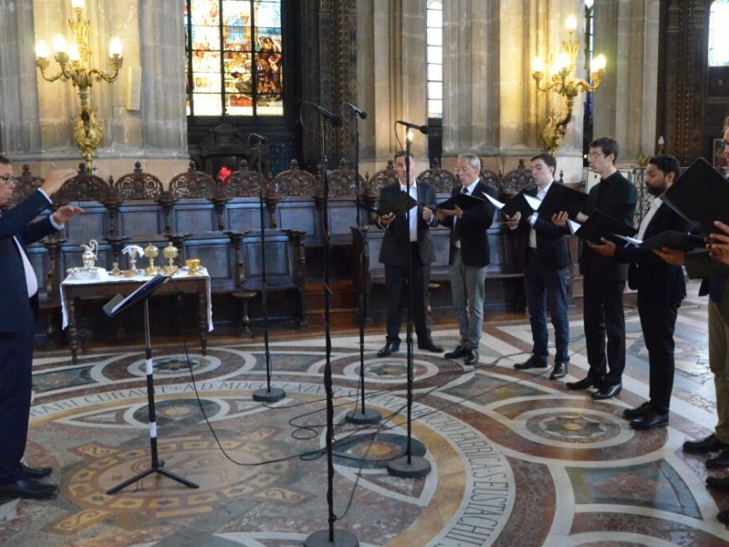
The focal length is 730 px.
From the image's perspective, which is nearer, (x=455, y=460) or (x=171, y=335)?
(x=455, y=460)

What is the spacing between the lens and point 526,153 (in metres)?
11.7

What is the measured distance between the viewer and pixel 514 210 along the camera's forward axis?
5974mm

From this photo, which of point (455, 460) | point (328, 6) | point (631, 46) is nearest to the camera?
point (455, 460)

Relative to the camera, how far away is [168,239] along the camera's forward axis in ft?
28.0

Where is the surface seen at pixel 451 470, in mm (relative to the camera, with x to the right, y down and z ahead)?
(539, 1219, 4500)

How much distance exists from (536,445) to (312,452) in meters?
1.49

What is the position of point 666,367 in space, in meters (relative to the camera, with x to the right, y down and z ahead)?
(2.13, 0.66, 5.03)

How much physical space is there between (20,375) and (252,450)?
4.95ft

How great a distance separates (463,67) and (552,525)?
9.69m

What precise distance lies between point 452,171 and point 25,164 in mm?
6266

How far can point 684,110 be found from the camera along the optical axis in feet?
77.5

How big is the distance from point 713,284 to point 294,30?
19988mm

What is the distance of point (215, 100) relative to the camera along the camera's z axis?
21979 mm

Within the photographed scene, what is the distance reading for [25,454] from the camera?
16.4 feet

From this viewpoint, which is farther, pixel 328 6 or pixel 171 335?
pixel 328 6

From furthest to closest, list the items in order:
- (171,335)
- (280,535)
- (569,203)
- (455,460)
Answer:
(171,335) → (569,203) → (455,460) → (280,535)

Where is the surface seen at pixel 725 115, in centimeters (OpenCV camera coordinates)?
(1230, -539, 2402)

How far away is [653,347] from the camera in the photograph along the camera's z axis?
4.99m

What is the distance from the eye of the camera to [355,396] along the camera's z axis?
6078mm

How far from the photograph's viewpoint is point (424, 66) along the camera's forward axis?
15.0 metres

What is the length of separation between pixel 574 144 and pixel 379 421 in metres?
8.16
